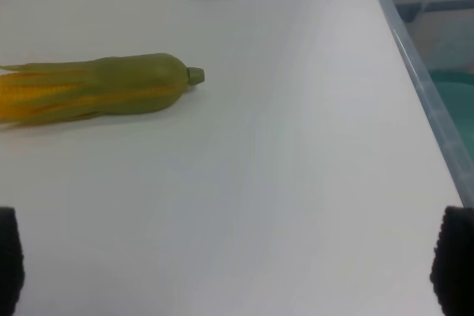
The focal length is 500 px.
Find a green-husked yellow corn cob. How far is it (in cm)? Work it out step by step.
Position in the image: (79, 87)
Endpoints: (80, 61), (84, 118)
Size in pixels = sqrt((84 - 80)^2 + (118 - 61)^2) = 57 px
True size: about 5.0 cm
Depth = focal length * true size / size in pixels = 500 * 5.0 / 57 = 43.9 cm
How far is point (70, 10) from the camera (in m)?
0.523
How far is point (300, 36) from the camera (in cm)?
51.2
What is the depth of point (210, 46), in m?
0.500
